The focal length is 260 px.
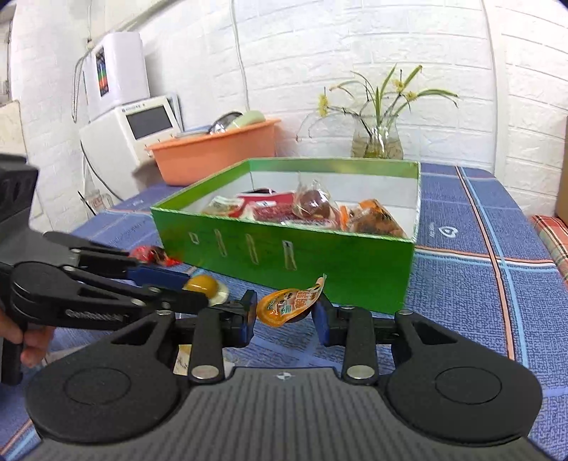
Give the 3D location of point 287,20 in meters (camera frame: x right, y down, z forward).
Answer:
(0.007, -0.542, 0.524)

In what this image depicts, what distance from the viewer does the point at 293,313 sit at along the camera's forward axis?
0.413 feet

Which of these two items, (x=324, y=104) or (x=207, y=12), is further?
(x=207, y=12)

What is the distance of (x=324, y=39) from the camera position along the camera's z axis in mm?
517

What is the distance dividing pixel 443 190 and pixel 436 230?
15.5cm

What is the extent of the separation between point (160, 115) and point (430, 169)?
0.825 m

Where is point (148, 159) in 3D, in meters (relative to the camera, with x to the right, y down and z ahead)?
(-0.424, -0.220, 0.727)

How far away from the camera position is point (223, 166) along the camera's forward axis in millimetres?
530

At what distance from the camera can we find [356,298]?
196 millimetres

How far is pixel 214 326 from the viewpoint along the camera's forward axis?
3.14 inches

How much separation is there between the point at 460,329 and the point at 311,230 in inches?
5.50

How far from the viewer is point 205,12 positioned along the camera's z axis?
59.1 centimetres

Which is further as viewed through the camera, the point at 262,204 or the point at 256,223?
the point at 262,204

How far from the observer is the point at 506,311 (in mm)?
156

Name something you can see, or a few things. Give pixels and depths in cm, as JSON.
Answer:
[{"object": "flower vase", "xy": [376, 142], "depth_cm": 47.7}, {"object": "orange jelly pouch", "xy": [284, 305], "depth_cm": 13.3}, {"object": "white appliance", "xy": [135, 131], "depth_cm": 68.9}, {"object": "green box", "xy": [320, 259], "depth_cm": 19.3}, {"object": "white pack", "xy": [204, 284], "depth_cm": 20.6}]

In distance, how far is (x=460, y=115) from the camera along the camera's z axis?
18.05 inches

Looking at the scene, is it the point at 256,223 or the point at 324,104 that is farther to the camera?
the point at 324,104

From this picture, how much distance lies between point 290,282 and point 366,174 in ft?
0.677
